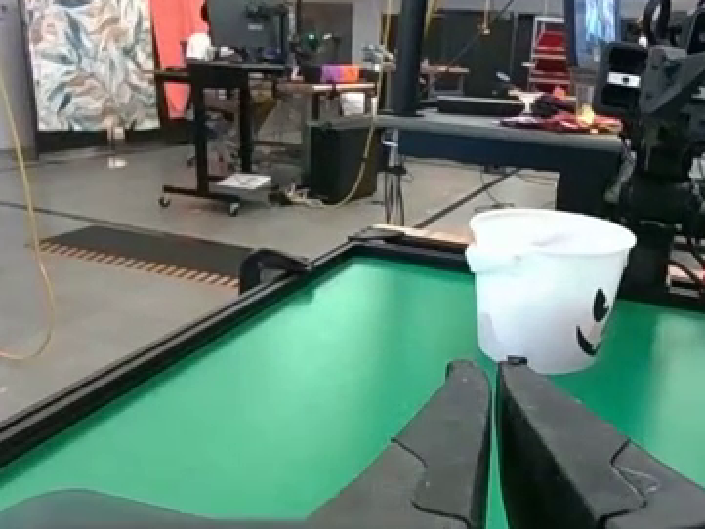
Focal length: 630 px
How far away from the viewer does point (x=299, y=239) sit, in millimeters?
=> 3890 millimeters.
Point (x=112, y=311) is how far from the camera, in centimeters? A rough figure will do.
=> 287 centimeters.
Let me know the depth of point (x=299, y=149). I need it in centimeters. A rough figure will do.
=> 543 centimeters.
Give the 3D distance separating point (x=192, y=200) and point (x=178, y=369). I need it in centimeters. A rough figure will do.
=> 436 centimeters.
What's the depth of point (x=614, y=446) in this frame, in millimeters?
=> 70 millimeters.
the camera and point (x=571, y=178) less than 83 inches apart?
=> Yes.
